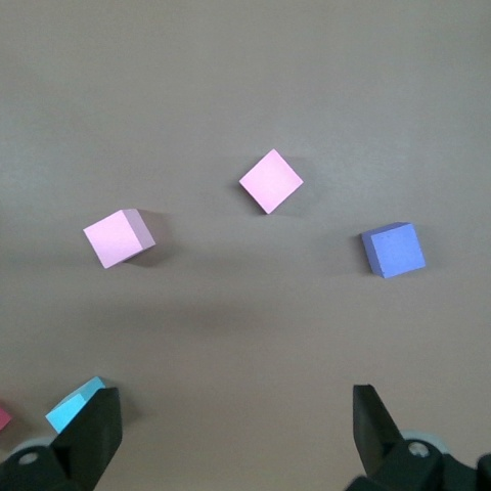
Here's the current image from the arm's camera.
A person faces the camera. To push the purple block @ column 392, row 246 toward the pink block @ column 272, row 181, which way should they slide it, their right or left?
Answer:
right
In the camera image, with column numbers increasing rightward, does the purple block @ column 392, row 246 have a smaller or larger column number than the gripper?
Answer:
larger
